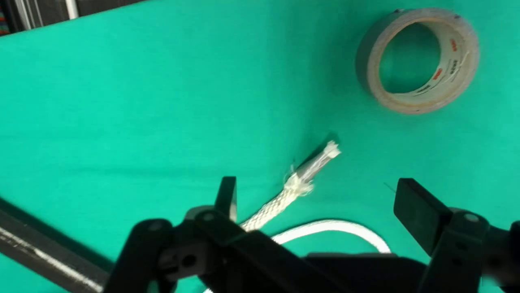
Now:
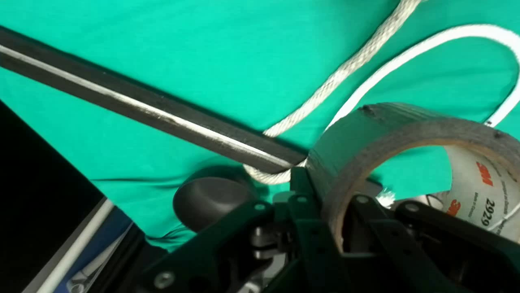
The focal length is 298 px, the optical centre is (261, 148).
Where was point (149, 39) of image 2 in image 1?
[26, 165]
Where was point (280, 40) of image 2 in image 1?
[169, 196]
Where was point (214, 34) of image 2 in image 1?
[100, 176]
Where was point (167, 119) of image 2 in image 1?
[26, 248]
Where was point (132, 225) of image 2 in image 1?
out of view
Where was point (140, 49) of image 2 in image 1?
[13, 172]
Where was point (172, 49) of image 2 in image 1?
[50, 179]
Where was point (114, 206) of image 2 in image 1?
out of view
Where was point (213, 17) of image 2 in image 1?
[102, 161]
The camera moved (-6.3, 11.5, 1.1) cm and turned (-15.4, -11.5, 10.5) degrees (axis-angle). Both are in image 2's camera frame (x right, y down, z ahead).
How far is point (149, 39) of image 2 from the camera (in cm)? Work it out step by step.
Same point in image 1: (26, 165)
Lens distortion: small
Without the rotation = (26, 165) rotated by (15.4, 11.5, -10.5) degrees = (109, 120)
Parallax in y = 120 − 39 = 81 px
Pixels from centre = 120 − 148 = -28 px
Depth = (focal length × move down − pixels from centre × move ahead) ÷ parallax = (298 × 11.5 − (-28) × 1.1) ÷ 81 = (3427 − (-30.8)) ÷ 81 = 3457.8 ÷ 81 = 42.7 cm
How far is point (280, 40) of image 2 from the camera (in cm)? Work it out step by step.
Same point in image 1: (169, 196)
Lens distortion: small
Without the rotation = (169, 196) rotated by (15.4, 11.5, -10.5) degrees = (235, 125)
Parallax in y = 125 − 40 = 85 px
Pixels from centre = 125 − 148 = -23 px
Depth = (focal length × move down − pixels from centre × move ahead) ÷ parallax = (298 × 11.5 − (-23) × 1.1) ÷ 85 = (3427 − (-25.3)) ÷ 85 = 3452.3 ÷ 85 = 40.6 cm
